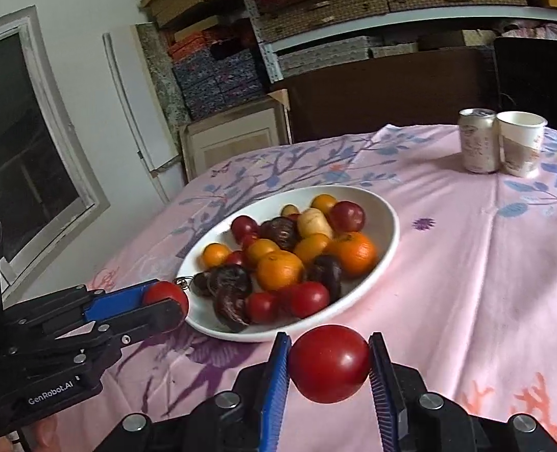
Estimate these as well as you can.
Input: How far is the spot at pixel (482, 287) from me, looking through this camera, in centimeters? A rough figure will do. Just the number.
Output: 23
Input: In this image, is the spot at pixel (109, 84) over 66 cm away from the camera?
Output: yes
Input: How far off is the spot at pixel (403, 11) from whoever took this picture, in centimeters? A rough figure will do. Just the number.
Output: 92
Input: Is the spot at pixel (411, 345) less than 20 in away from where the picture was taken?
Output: yes
